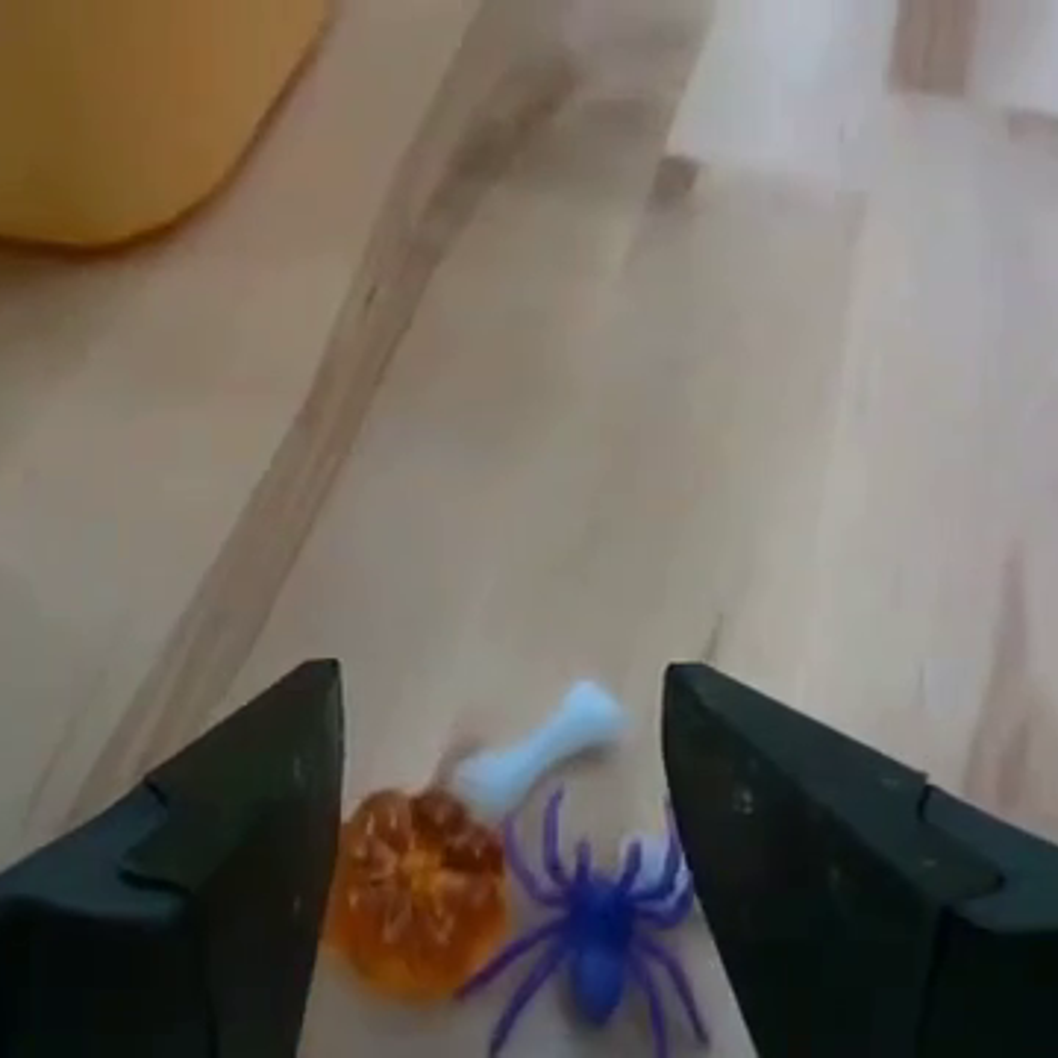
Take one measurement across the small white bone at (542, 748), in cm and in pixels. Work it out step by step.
Physical size ≈ 2.5 cm
Opposite edges: (466, 801), (614, 700)
Apparent size = √((614 - 466)² + (801 - 700)²) = 179 px
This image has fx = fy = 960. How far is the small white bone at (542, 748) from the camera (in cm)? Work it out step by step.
Depth = focal length × physical size / apparent size = 960 × 2.5 / 179 = 13.4 cm
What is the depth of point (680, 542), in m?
0.149
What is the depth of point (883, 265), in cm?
18.6
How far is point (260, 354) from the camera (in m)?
0.174
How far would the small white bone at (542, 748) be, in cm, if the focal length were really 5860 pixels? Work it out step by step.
Depth = focal length × physical size / apparent size = 5860 × 2.5 / 179 = 81.8 cm
